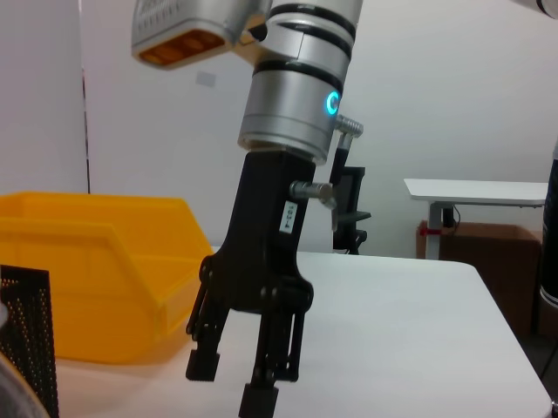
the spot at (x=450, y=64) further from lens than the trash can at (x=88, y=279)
yes
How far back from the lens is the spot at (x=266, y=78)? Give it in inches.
The z-distance from the camera to the spot at (x=266, y=78) is 12.4 inches.
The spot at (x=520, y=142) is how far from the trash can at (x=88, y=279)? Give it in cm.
The trash can at (x=88, y=279) and the spot at (x=520, y=142) sit about 260.3 centimeters from each other.
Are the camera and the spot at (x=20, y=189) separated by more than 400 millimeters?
yes
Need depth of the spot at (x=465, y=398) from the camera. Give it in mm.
Along the camera's viewing axis, the spot at (x=465, y=398) is 391 millimeters out.
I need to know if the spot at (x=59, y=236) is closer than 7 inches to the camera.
no
